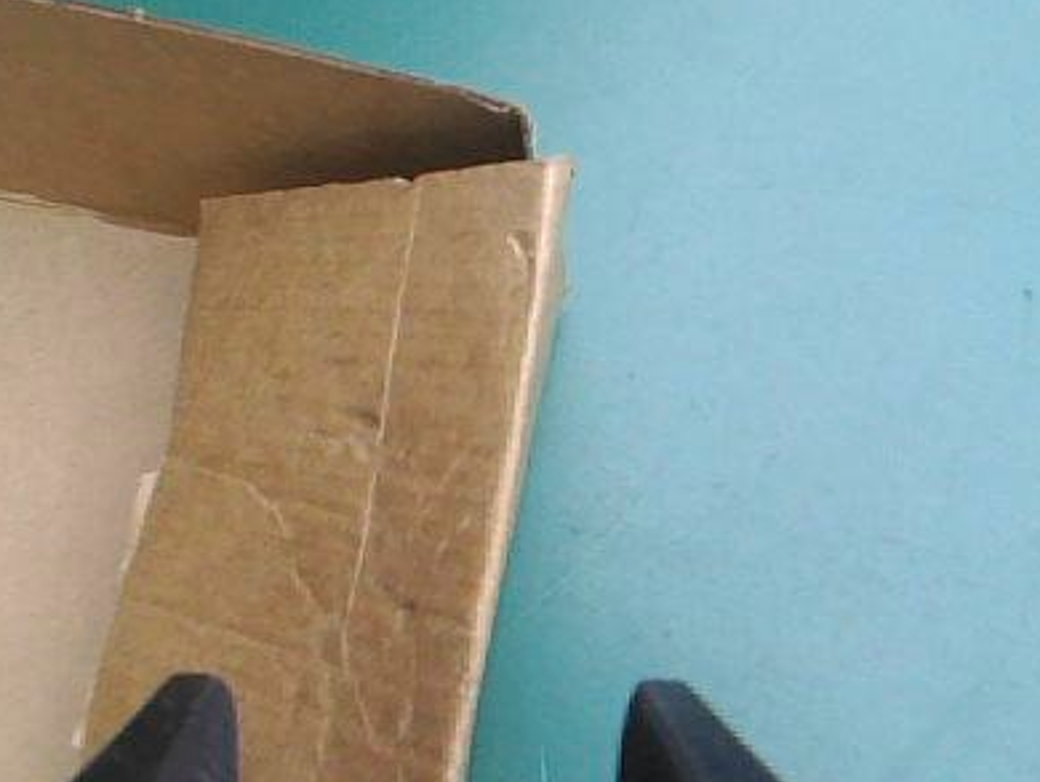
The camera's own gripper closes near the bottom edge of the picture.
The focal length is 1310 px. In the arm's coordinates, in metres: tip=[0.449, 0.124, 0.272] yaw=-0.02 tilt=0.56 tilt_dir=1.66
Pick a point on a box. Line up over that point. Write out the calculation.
Box: at (36, 356)
Going straight down, the gripper lands at: (468, 720)
Offset right in the image: about -0.105 m
Offset up in the image: about 0.084 m
Image right, in the arm's axes = (cos(yaw), sin(yaw)) = (cos(-0.02), sin(-0.02)) = (1.000, -0.020)
Image up, in the arm's axes = (-sin(yaw), cos(yaw)) = (0.020, 1.000)
Move = offset right * image right + offset up * image up = -0.105 * (1.000, -0.020) + 0.084 * (0.020, 1.000) = (-0.103, 0.086) m
New position = tip + move = (0.449, 0.124) + (-0.103, 0.086) = (0.346, 0.210) m
Distance to move = sqrt((-0.103)^2 + 0.086^2) = 0.134 m
Lined up already (within 0.02 m)? 0.134 >= 0.02, so no
